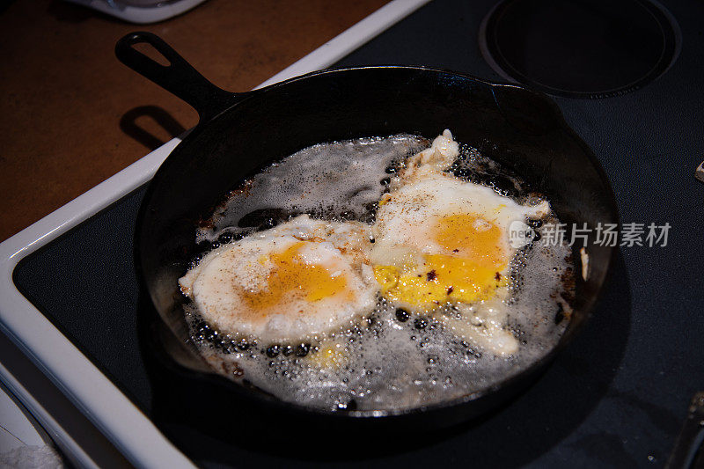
the second fried egg @ (287, 282) to the fried egg @ (446, 243) straight line	9.4 cm
longest side of the second fried egg @ (287, 282)	10.5 cm
the fried egg @ (446, 243)_width	10.7 cm
depth to the second fried egg @ (287, 282)	42.8 cm
